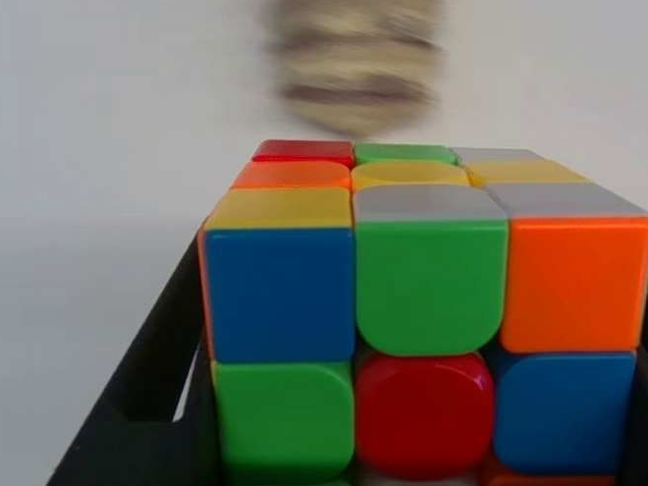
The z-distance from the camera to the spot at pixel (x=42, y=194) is 11.9 inches.
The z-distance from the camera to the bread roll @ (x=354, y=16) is 9.0 inches.
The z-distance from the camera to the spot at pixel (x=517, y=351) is 3.3 inches.
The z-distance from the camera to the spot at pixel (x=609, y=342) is 3.3 inches.
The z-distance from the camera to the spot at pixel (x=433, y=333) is 3.3 inches.
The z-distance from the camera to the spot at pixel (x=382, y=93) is 9.1 inches.
